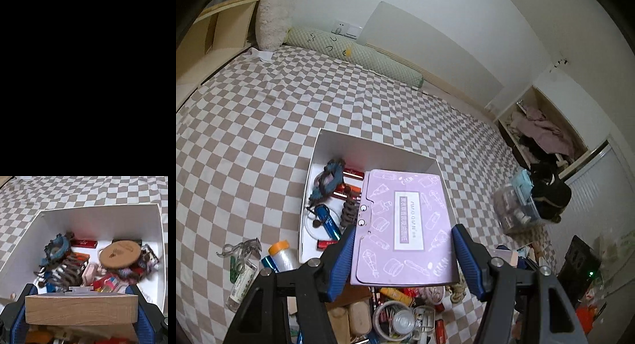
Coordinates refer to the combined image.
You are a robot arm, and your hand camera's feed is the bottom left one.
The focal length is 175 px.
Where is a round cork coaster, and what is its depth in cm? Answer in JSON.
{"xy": [119, 256], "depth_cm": 38.5}
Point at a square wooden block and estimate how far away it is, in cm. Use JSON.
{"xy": [80, 310], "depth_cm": 9.2}
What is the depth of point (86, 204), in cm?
62.9
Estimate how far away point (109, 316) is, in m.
0.089
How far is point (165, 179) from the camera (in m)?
0.622
